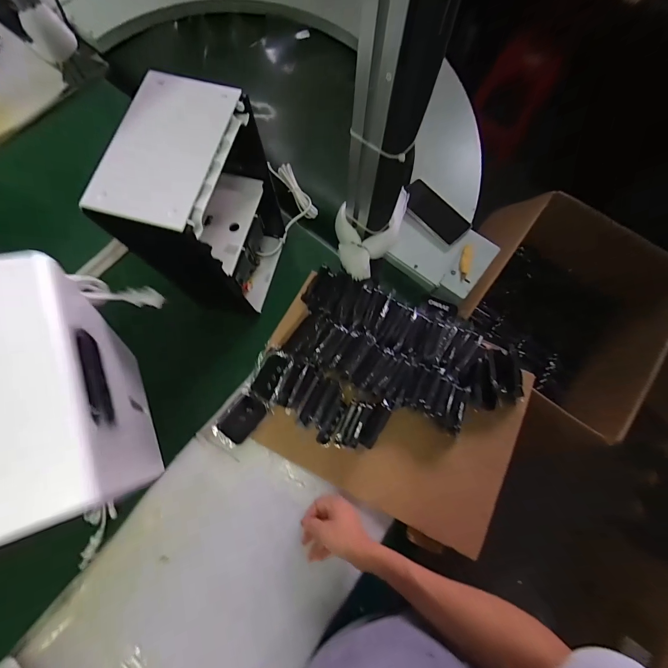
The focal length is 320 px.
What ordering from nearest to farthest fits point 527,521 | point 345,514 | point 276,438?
point 345,514, point 276,438, point 527,521

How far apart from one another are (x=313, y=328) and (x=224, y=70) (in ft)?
2.909

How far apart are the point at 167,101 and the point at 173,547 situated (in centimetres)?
69.8

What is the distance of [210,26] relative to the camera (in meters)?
0.920

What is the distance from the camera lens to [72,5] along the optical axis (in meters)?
0.827

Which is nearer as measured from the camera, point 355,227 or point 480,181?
point 355,227

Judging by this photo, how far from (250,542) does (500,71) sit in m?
1.790

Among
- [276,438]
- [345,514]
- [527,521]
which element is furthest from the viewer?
[527,521]

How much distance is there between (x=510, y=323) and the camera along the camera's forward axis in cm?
100.3

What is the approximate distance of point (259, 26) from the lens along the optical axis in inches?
36.82

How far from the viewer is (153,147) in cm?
38.2

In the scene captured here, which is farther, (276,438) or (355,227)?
(276,438)

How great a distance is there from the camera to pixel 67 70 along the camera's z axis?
814 millimetres

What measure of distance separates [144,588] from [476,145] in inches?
43.90

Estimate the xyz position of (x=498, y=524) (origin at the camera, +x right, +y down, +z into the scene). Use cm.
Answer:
(63.6, 73.9, 125.8)

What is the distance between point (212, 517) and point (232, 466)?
0.316 ft

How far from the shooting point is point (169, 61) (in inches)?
35.92

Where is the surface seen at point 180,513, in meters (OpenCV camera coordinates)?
(-0.281, 0.328, 0.592)

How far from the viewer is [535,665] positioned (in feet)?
1.087

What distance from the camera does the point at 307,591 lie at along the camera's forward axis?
0.575m

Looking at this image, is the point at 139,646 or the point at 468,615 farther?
the point at 139,646

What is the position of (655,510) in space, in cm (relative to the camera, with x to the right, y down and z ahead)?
(97.6, 53.6, 98.4)

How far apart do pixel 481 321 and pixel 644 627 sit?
3.411ft
